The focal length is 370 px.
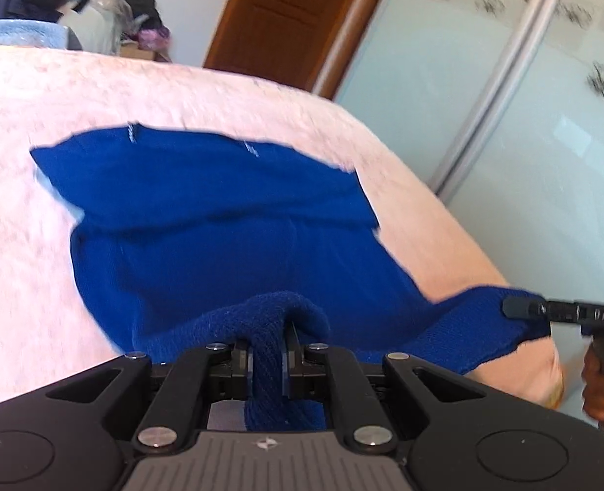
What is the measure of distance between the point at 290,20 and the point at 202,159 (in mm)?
2431

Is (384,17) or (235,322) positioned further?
(384,17)

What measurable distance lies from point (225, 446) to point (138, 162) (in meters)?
0.379

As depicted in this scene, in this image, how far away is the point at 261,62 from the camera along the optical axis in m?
2.476

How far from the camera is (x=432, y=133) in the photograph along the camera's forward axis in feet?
3.810

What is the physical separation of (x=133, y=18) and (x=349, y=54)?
1.264 m

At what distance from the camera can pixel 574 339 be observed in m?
0.767

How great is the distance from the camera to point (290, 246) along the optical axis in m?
0.407

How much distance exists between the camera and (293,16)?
230.4cm

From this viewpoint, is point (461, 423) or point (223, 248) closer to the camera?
point (461, 423)

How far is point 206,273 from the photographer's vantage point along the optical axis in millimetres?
322

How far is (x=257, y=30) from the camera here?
2.287 m

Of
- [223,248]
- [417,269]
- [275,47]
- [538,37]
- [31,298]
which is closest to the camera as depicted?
[31,298]

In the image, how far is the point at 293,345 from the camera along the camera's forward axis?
0.352 feet

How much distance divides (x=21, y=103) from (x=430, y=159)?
1153 mm

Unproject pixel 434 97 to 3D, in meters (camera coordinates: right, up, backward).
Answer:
(0.469, 0.507, -1.146)

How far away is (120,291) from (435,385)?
0.248 metres

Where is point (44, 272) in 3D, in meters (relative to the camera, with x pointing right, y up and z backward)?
(-0.207, -0.023, -0.242)

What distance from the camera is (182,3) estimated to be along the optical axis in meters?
1.961

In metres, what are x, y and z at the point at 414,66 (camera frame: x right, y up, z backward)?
(0.437, 0.665, -1.220)

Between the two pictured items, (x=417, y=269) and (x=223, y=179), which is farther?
(x=417, y=269)

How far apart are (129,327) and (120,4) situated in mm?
2039

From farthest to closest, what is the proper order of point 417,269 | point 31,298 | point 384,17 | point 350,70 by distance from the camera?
point 350,70, point 384,17, point 417,269, point 31,298
